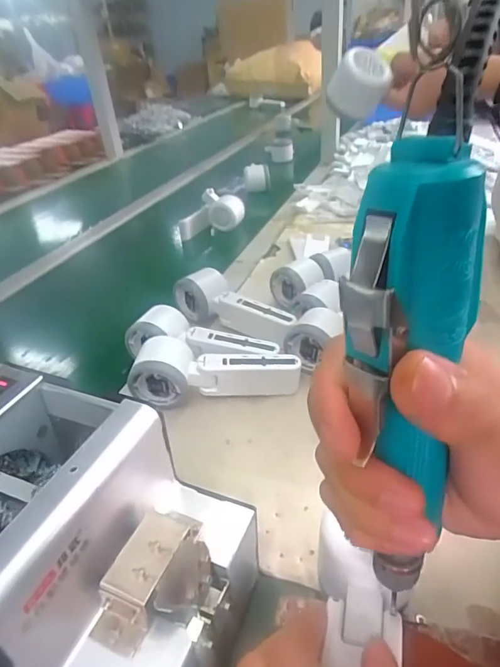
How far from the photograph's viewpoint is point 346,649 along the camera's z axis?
0.741ft

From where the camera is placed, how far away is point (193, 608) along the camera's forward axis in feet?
0.763

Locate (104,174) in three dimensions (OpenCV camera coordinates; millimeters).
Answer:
(-438, -480, 1371)

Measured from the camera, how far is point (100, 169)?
4.444ft

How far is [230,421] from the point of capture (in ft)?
1.450

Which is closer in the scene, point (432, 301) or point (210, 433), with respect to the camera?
point (432, 301)

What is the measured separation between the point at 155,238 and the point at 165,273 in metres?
0.123

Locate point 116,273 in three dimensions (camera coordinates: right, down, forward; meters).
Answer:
(-0.412, -0.185, 1.405)

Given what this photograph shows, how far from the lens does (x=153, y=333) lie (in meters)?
0.481

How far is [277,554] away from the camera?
0.331 metres

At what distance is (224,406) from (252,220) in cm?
70.2

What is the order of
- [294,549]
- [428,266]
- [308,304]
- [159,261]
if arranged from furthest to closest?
1. [159,261]
2. [308,304]
3. [294,549]
4. [428,266]

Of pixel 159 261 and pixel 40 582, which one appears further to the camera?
pixel 159 261

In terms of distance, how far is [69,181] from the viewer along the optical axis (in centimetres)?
134.1

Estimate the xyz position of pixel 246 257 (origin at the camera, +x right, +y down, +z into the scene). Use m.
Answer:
(-0.007, -0.143, 0.861)

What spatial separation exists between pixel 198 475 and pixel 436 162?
329mm

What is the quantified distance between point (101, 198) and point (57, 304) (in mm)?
362

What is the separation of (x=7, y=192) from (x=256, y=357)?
1067 mm

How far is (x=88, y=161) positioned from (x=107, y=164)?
56 mm

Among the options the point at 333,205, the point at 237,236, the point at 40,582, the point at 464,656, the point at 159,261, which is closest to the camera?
the point at 40,582

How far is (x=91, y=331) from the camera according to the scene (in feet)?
4.846

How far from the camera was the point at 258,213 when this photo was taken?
3.485 feet

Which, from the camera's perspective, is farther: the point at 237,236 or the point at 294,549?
the point at 237,236
